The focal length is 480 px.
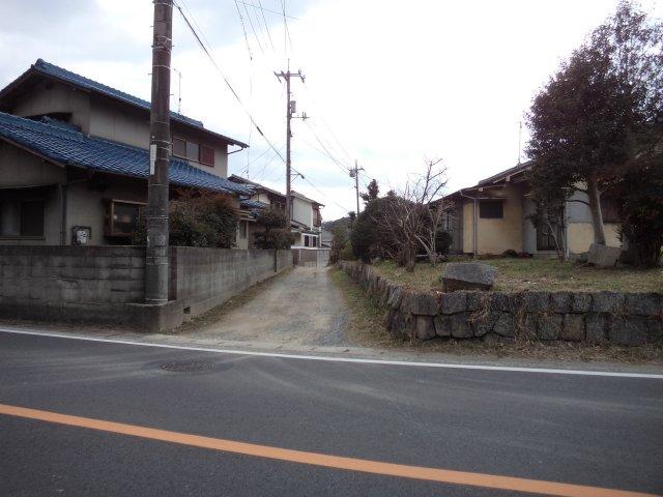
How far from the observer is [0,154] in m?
13.0

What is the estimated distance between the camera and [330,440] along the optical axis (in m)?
3.77

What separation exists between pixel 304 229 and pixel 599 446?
3638 centimetres

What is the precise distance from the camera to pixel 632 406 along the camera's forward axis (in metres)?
4.59

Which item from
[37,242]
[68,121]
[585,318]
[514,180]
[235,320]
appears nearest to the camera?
[585,318]

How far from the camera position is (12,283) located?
9.80m

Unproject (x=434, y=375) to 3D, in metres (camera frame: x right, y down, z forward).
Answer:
(1.25, 1.54, 5.77)

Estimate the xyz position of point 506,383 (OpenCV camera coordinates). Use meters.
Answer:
(1.99, 1.54, 5.42)

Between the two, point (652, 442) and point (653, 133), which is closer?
point (652, 442)

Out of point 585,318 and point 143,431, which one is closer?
point 143,431

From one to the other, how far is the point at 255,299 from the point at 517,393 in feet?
30.1

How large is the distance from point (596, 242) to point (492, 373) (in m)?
8.64

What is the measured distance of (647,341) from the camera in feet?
22.5

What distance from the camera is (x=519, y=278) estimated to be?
9953 millimetres

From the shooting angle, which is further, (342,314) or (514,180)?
(514,180)

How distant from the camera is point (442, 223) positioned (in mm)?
22422

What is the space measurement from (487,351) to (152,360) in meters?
4.76

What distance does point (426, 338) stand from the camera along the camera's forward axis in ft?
24.5

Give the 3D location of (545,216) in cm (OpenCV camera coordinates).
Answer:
(749, -111, 1666)

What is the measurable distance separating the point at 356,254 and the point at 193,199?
32.1ft

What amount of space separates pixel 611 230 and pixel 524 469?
52.9ft

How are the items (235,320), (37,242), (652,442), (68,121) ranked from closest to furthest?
1. (652,442)
2. (235,320)
3. (37,242)
4. (68,121)

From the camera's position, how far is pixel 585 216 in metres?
17.1
